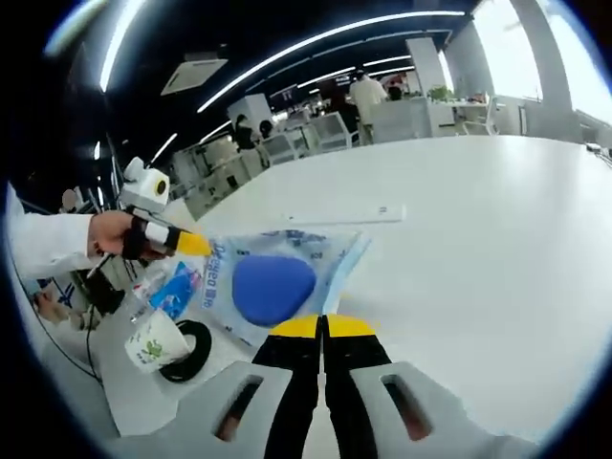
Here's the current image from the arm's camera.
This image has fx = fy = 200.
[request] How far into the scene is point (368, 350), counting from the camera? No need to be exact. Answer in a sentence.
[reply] The range from the camera to point (368, 350) is 7 cm.
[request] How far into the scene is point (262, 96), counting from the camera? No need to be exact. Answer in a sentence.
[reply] The range from the camera to point (262, 96) is 501 cm.
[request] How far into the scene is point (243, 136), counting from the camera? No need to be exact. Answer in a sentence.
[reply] The range from the camera to point (243, 136) is 319 cm.
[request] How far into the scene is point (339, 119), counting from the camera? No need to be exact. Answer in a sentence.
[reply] The range from the camera to point (339, 119) is 222 cm.
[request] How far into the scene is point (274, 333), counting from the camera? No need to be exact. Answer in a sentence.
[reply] The range from the camera to point (274, 333) is 8 cm.
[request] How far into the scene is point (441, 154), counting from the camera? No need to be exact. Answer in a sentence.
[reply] The range from the camera to point (441, 154) is 50 cm.
